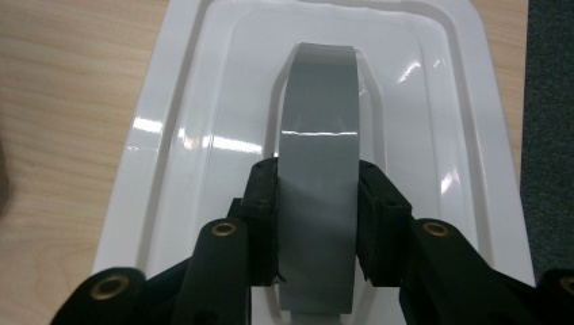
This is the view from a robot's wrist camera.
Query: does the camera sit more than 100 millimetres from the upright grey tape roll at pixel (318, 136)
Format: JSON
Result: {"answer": false}
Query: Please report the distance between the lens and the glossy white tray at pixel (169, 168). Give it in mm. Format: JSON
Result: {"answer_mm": 146}
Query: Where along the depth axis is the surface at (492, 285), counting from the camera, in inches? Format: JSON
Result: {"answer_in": 2.0}
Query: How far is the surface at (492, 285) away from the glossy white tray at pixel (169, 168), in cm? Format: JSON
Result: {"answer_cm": 13.5}
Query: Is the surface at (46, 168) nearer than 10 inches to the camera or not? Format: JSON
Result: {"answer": true}
